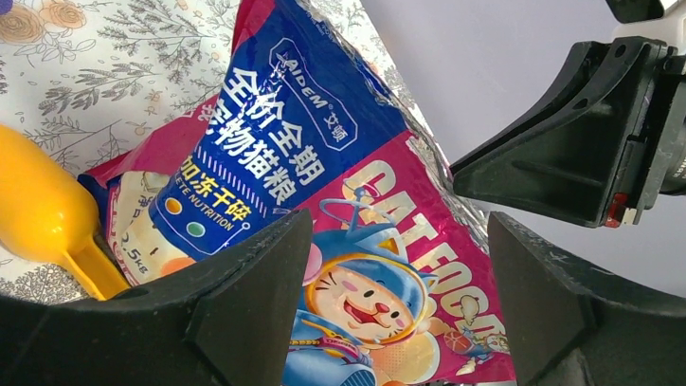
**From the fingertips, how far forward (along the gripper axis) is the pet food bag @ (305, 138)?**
~9.0 centimetres

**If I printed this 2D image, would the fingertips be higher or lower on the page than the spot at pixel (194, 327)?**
higher

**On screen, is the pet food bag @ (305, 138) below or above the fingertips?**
above

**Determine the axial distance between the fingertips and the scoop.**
~8.6 centimetres

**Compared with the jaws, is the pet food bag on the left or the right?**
left

